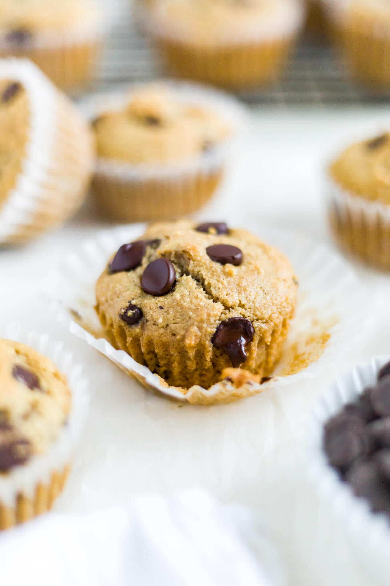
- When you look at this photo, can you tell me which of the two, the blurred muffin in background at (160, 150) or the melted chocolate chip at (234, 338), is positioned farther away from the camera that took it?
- Farther: the blurred muffin in background
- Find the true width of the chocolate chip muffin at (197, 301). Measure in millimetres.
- I'd put it at 64 millimeters.
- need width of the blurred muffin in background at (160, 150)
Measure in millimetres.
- Somewhere near 73 millimeters.
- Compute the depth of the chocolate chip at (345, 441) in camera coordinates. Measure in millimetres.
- Approximately 245 millimeters.
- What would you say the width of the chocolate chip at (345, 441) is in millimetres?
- It measures about 15 millimeters.
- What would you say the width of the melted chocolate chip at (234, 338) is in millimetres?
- Probably around 15 millimeters.
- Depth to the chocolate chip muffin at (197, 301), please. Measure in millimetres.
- It's roughly 287 millimeters from the lens.
